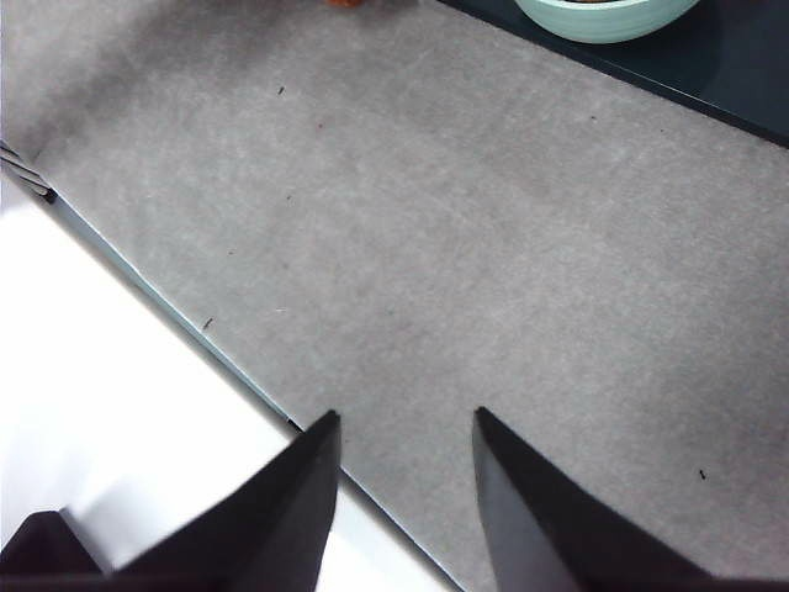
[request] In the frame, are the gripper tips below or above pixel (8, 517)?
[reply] above
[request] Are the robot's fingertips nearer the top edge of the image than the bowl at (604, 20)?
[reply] no
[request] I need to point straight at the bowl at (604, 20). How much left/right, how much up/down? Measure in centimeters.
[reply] right by 8.8, then up by 9.6
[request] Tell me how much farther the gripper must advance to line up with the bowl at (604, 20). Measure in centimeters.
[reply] 17.0
